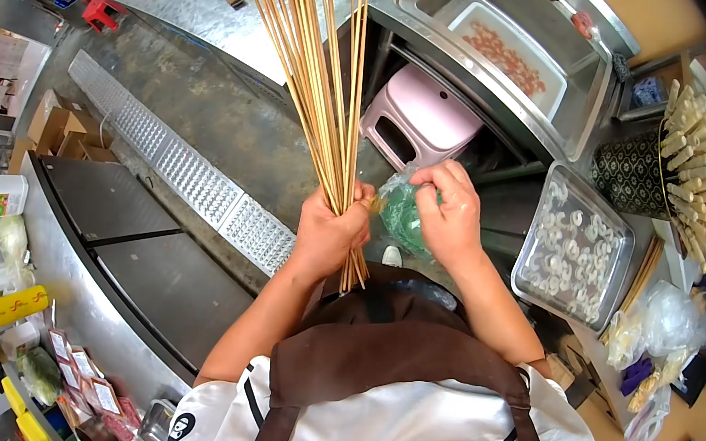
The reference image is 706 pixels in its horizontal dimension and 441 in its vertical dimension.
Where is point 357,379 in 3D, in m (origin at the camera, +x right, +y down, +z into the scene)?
(0.006, 0.124, 0.198)

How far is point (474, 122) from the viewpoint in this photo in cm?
82.1

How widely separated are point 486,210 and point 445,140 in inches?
10.39

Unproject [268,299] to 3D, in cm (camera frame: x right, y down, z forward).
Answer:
(-9.0, 8.5, 28.7)

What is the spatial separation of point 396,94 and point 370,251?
76.5cm

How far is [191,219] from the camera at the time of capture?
1.308 metres

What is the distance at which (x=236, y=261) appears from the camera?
4.302 feet

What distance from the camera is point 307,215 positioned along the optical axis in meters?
0.287

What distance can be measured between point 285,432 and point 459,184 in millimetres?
271

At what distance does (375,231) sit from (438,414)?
1149 millimetres

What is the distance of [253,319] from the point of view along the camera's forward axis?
0.289 meters

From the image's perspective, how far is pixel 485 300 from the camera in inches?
11.27

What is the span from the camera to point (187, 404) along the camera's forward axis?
0.213 meters

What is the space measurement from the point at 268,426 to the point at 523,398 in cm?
22.6

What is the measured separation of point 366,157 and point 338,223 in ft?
3.525

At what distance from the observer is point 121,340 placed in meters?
0.512

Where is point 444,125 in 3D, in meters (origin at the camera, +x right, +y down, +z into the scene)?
(0.287, -0.297, 0.815)

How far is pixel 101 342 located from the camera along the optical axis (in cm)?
51.8
